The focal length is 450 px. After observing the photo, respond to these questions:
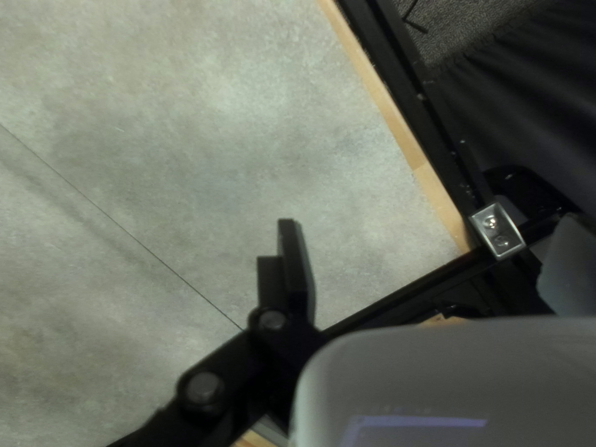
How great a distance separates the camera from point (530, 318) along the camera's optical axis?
87 millimetres

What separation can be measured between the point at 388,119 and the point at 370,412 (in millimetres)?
205

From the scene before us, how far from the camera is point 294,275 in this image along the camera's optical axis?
0.12 m

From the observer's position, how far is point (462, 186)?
283mm

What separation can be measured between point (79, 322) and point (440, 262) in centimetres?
25.7

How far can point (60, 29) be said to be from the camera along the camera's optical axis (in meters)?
0.20

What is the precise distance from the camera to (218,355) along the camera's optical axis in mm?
103

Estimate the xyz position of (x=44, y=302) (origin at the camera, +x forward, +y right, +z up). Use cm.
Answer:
(29.5, -17.5, -5.4)

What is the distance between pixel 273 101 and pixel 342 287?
14.2 centimetres

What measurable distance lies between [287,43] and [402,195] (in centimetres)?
11.5

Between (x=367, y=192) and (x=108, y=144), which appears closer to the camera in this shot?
(x=108, y=144)

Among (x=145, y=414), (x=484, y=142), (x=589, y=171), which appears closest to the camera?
(x=145, y=414)

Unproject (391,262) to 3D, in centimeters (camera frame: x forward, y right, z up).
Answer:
(30.8, 6.3, -2.7)

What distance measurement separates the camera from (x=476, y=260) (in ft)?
0.99

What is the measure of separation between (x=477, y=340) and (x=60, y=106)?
0.23m

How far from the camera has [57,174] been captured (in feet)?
0.80

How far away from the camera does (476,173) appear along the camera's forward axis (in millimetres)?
278

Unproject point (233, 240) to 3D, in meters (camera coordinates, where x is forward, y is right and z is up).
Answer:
(0.283, -0.042, -0.011)

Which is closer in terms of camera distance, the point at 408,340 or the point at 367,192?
the point at 408,340

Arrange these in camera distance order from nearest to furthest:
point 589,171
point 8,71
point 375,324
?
point 8,71, point 375,324, point 589,171

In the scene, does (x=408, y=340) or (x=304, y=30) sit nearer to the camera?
(x=408, y=340)

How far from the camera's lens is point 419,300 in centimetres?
31.2

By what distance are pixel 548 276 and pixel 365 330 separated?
7.13 inches
